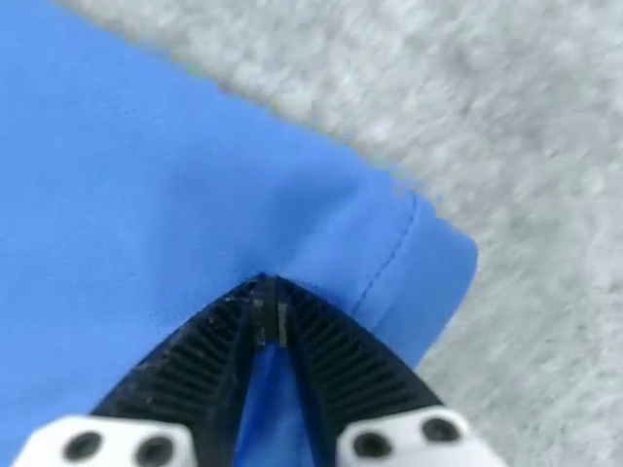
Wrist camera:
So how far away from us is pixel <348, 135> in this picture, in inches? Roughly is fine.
4
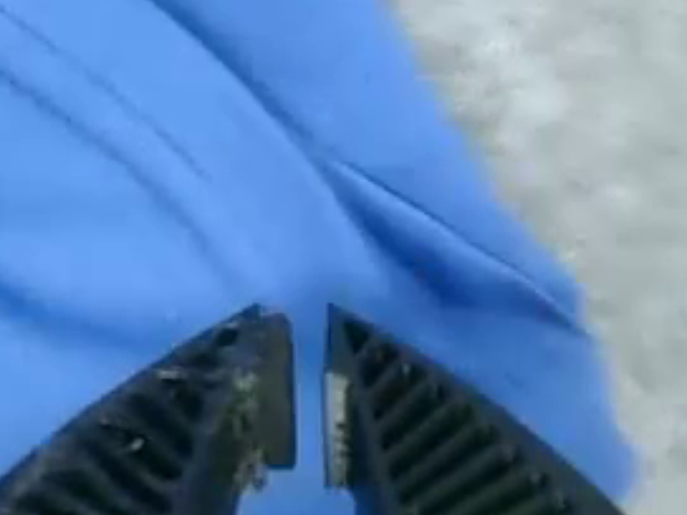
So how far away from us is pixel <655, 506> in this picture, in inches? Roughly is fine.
9
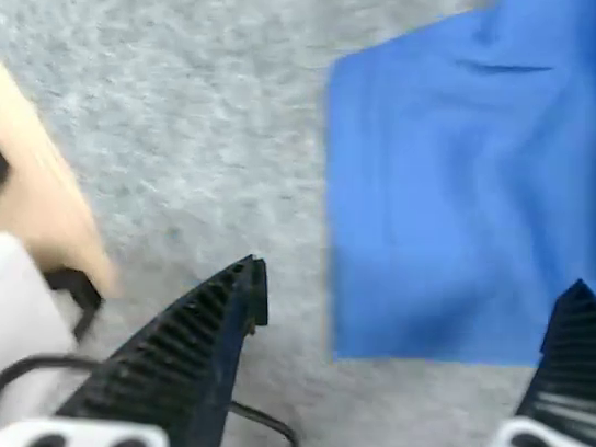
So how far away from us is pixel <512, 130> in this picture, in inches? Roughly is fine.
5
